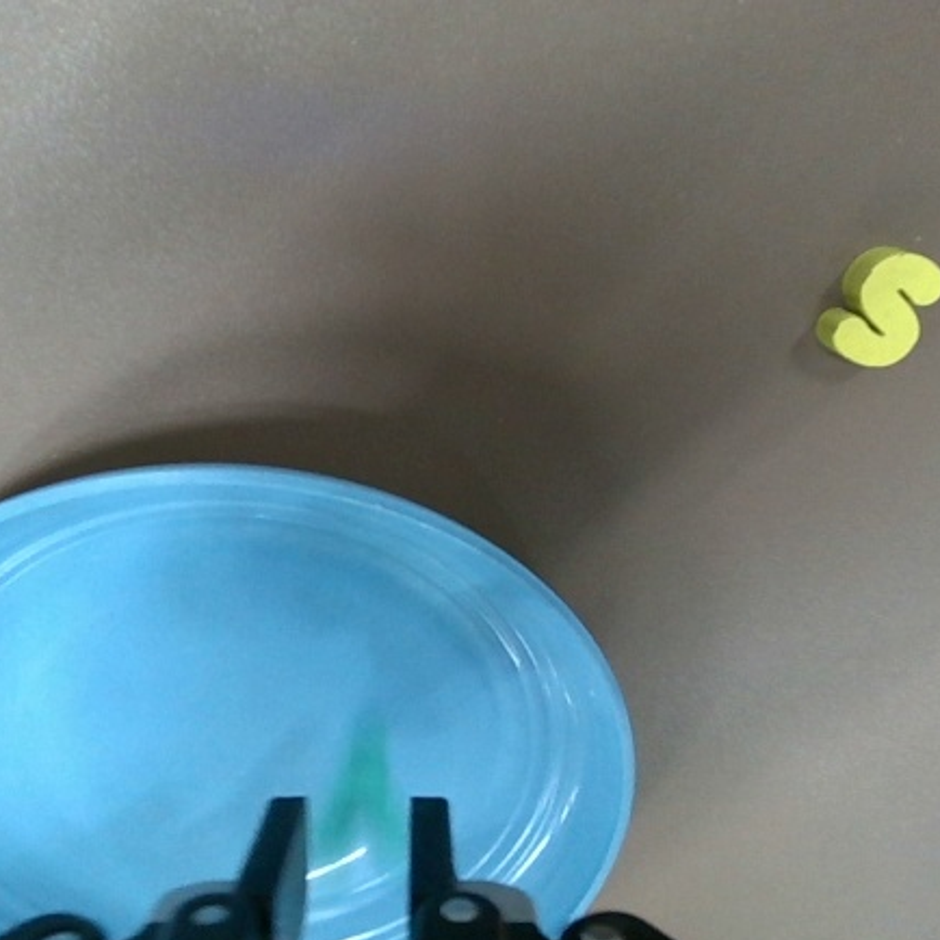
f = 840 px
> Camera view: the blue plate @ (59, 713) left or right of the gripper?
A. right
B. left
B
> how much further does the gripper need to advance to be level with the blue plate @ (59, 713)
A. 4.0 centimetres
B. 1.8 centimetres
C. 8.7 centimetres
A
